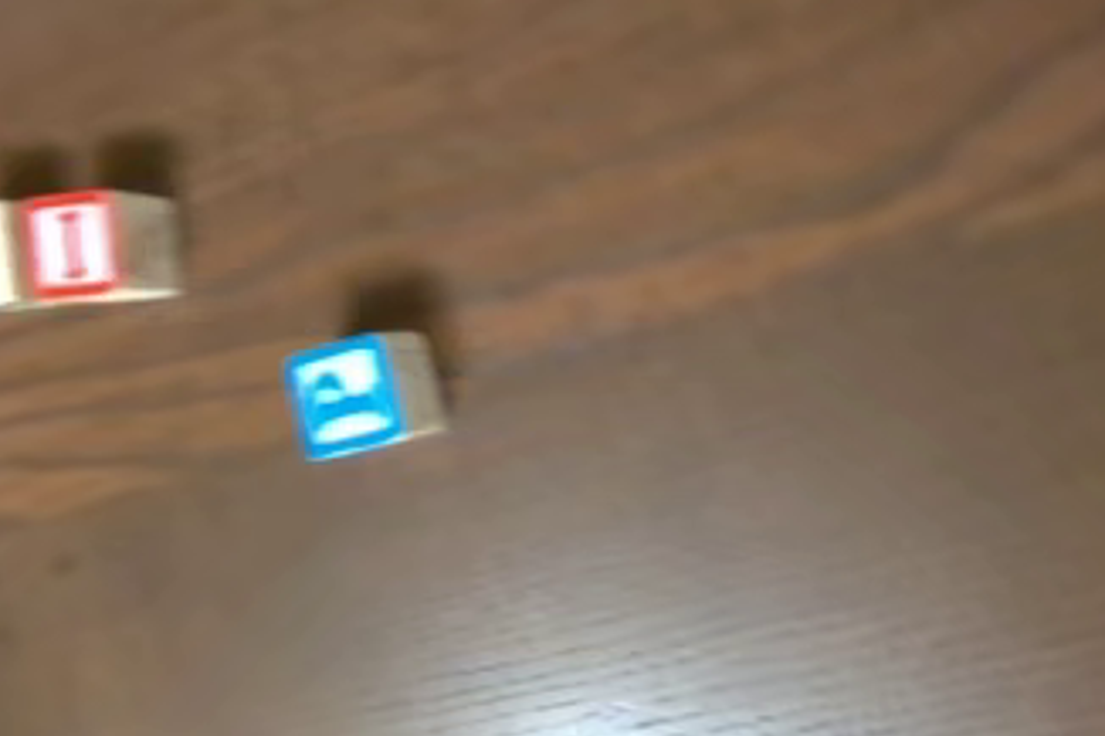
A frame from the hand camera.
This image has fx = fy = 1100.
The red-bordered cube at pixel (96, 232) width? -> About 1.7 inches, judging by the image.
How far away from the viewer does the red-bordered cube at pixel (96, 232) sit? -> About 12.4 inches.
